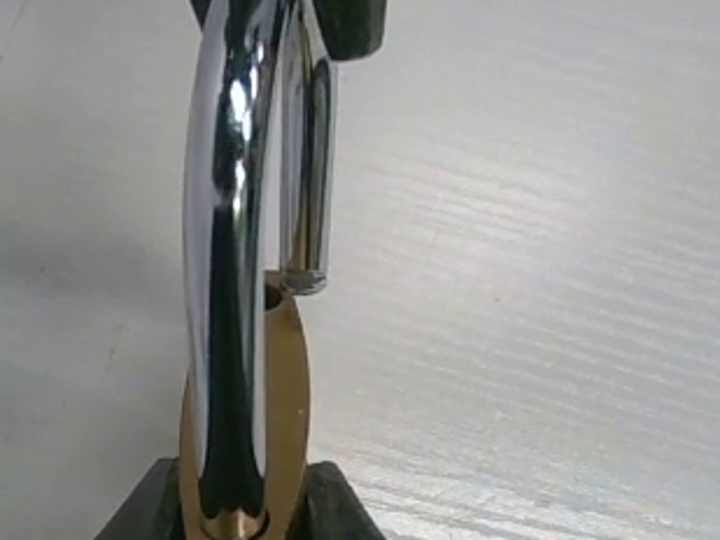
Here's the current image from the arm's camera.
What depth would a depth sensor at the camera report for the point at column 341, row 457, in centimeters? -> About 17.9 centimetres.
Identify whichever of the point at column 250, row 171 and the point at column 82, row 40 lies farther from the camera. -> The point at column 82, row 40.
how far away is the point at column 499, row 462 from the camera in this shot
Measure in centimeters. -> About 18.2 centimetres.
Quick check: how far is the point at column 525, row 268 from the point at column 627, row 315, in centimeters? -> About 2.3 centimetres.
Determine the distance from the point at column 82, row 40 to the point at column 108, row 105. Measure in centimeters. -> About 1.8 centimetres.
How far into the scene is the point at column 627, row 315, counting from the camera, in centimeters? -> About 19.6 centimetres.
